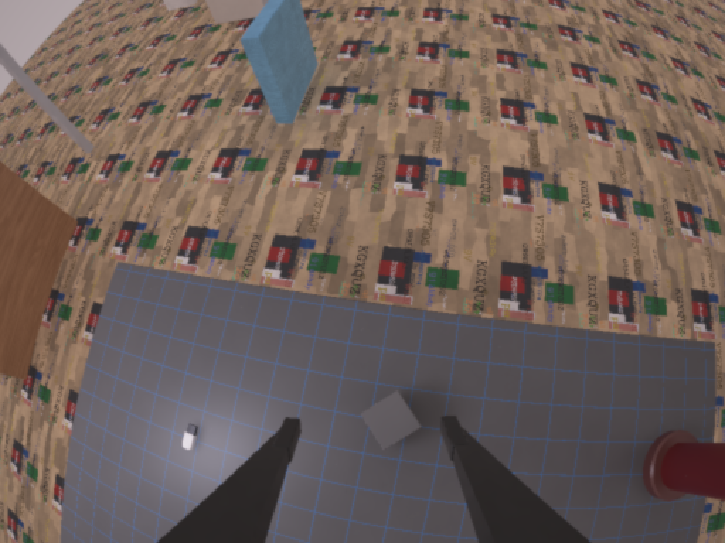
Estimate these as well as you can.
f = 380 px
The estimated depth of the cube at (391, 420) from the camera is 0.35 m.
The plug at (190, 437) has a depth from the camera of 0.40 m.
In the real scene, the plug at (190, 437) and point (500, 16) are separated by 2.16 m, point to point.
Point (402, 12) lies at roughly 1.65 m from the camera.
